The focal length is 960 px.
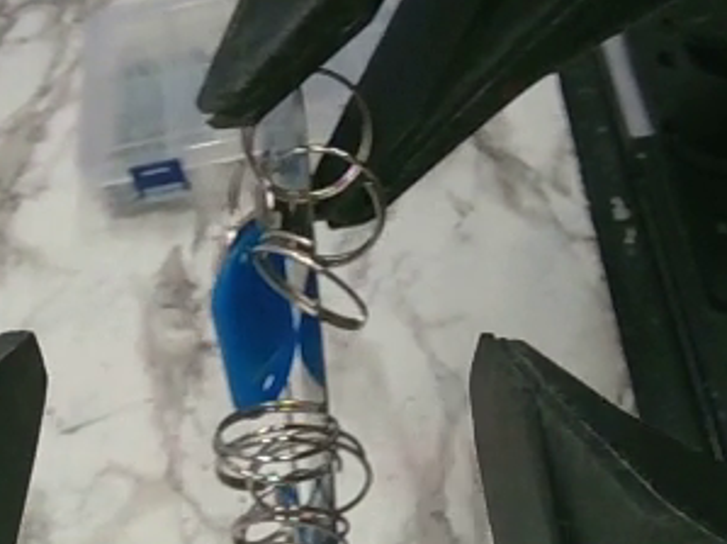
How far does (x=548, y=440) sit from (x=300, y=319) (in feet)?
0.232

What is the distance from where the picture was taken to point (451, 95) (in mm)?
162

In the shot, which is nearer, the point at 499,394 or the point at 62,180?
the point at 499,394

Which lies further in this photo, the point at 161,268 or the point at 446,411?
the point at 161,268

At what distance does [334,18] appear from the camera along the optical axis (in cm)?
14.8

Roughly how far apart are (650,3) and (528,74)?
0.023 meters

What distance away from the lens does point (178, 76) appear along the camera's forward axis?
51.1 centimetres

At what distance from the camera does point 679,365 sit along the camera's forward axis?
418mm

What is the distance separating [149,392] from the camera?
17.25 inches

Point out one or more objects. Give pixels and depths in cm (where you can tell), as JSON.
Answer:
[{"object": "blue key", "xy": [263, 331], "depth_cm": 16.9}, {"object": "keyring", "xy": [334, 161]}]

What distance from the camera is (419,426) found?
41.2cm

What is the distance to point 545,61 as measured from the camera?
161 mm

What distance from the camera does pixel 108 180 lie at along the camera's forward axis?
1.555 ft

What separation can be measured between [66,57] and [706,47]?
1.280 feet

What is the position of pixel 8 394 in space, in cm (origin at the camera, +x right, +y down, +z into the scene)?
(-4.9, 1.7, 12.9)

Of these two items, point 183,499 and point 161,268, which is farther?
point 161,268

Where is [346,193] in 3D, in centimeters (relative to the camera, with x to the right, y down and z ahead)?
(-0.3, -1.4, 16.5)

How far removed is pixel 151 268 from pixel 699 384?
10.35 inches
